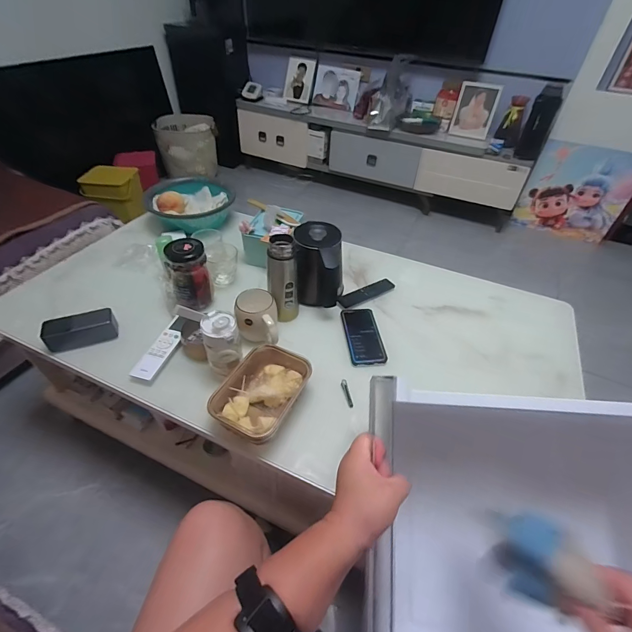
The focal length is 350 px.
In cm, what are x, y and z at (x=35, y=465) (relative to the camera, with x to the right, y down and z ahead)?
(-76.4, 40.8, 95.0)

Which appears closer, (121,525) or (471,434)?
(471,434)

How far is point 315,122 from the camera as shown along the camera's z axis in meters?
2.054

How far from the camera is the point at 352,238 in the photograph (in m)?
2.230

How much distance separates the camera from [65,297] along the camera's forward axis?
814 millimetres

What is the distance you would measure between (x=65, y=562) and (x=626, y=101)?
2.644m

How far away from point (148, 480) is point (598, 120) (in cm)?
238.6

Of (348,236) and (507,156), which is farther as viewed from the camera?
(348,236)

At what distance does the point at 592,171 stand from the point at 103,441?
2.444m

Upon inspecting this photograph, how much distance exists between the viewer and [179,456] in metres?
0.905

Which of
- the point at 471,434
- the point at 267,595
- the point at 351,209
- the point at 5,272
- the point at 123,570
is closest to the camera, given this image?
the point at 267,595

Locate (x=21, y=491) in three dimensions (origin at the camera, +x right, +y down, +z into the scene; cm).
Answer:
(-75.9, 45.1, 90.0)

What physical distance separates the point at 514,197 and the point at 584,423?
1.670 metres

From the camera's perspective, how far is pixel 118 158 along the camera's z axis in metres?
1.911

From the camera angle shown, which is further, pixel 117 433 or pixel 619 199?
pixel 619 199

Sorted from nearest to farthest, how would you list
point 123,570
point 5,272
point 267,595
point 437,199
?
1. point 267,595
2. point 123,570
3. point 5,272
4. point 437,199

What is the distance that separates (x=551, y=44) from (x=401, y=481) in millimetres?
2088

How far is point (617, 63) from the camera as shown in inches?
60.45

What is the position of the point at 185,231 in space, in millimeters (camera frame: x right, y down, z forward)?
(-381, -246, 1018)

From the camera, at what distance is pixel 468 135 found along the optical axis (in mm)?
1837

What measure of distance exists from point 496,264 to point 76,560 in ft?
7.040

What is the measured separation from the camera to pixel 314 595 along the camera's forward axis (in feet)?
0.980

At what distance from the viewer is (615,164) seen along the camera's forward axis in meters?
1.735
